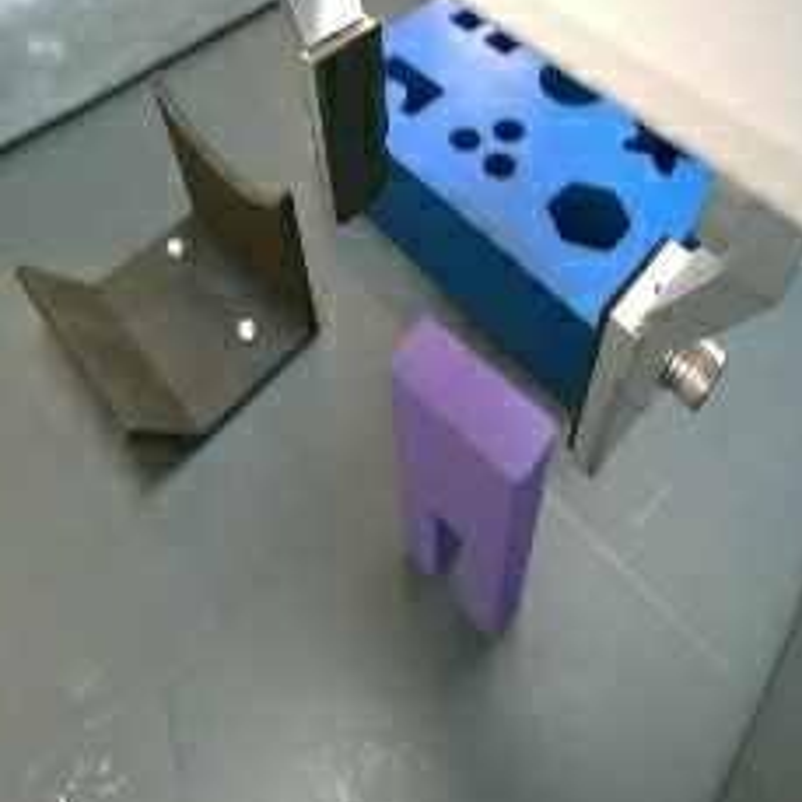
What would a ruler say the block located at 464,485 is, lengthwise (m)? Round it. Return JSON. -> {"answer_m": 0.10}
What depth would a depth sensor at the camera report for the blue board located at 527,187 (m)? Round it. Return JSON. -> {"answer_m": 0.29}
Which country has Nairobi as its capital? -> Kenya
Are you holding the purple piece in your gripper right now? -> No, the purple piece is standing on the grey surface, clear of your gripper's jaws.
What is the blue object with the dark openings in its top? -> It is a blue block or board with holes of various shapes cut into it, such as a hexagon and a star.
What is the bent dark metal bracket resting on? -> The grey surface
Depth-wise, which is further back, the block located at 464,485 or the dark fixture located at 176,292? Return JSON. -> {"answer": "dark fixture"}
